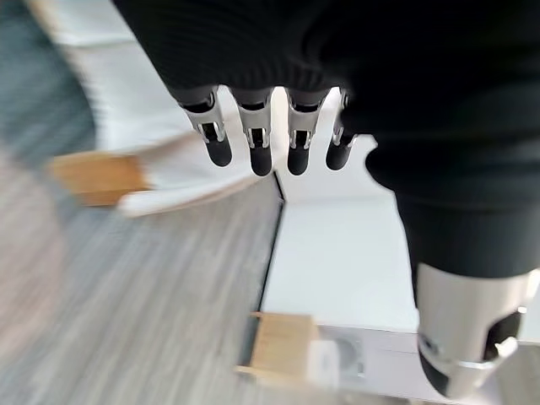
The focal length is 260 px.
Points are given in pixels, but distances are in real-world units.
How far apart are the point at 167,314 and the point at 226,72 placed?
1009 mm

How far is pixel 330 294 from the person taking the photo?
4.974 feet

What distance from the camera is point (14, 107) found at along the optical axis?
1.701ft

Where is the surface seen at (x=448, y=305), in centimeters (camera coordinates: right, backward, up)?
(4.7, -7.2, -2.4)

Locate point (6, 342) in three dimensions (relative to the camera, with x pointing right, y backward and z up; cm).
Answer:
(-54.1, -52.1, -25.0)

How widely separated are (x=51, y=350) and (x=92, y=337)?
0.097 meters

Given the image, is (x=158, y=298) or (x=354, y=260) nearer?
(x=158, y=298)

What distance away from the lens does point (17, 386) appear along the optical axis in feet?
1.758

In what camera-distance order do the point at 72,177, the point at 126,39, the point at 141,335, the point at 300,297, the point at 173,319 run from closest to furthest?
1. the point at 126,39
2. the point at 72,177
3. the point at 141,335
4. the point at 173,319
5. the point at 300,297

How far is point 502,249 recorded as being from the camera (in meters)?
0.059

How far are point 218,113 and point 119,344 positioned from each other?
2.852 feet

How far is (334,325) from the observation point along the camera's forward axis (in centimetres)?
144.0

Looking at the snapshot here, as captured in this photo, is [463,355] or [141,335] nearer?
[463,355]

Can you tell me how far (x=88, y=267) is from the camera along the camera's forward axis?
673 millimetres

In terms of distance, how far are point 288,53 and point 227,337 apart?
1.433m

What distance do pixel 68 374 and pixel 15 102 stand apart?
0.617 metres

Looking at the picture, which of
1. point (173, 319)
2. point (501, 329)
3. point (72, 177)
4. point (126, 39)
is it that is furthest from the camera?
point (173, 319)

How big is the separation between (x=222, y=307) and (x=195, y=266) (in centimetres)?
31.0

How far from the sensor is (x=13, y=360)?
53.1cm

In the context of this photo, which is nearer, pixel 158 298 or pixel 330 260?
pixel 158 298

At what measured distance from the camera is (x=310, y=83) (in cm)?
7.4

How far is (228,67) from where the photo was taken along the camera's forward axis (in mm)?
72

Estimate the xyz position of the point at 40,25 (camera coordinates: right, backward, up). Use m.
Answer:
(-0.498, -0.546, 0.406)
